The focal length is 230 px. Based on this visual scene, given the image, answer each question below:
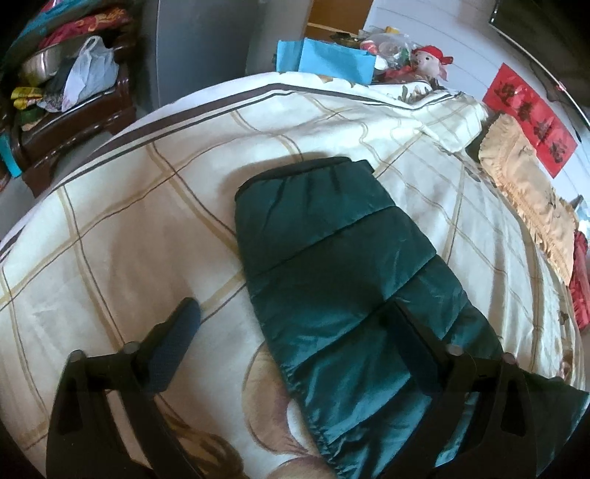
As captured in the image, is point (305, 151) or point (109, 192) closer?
point (109, 192)

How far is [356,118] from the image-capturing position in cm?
23.4

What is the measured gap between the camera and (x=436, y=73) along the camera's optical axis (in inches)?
22.45

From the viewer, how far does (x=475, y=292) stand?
0.163 metres

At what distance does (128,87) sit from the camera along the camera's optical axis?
0.653 metres

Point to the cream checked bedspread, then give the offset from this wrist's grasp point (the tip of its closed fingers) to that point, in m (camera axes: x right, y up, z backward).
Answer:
[111, 221], offset (-0.131, 0.050, 0.004)

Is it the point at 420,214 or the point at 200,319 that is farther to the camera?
the point at 420,214

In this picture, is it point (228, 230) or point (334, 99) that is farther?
point (334, 99)

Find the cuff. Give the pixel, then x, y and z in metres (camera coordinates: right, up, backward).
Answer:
[306, 170], at (0.010, 0.050, -0.152)

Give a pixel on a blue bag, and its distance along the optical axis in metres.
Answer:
(332, 59), 0.478 metres

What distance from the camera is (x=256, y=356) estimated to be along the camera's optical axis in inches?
4.20

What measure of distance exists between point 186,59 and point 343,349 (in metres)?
1.222

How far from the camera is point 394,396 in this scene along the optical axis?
0.279 ft

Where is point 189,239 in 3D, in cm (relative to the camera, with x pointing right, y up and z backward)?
(-6.5, 0.1, -13.5)

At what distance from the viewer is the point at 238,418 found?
86 mm

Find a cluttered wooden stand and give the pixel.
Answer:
(73, 124)

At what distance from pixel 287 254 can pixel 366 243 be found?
0.155 ft

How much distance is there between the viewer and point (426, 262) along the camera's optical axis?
0.435 feet

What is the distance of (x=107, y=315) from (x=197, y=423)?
3.09 inches

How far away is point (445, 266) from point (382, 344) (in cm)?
8.2

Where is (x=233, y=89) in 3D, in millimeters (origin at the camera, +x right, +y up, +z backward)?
(-66, 173, -210)
